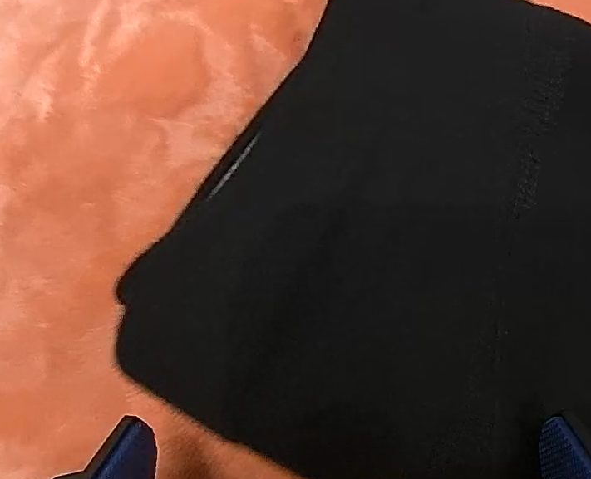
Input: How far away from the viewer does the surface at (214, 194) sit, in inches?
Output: The camera is 5.7 in from the surface at (214, 194).
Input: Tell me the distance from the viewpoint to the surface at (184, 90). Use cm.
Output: It's roughly 16.5 cm from the lens.
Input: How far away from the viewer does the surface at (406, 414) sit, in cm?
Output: Depth: 11.8 cm.
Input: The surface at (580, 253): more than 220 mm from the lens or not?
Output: no
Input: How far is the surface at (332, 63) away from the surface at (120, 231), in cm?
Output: Roughly 8.1 cm.
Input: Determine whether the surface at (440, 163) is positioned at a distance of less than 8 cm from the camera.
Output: no
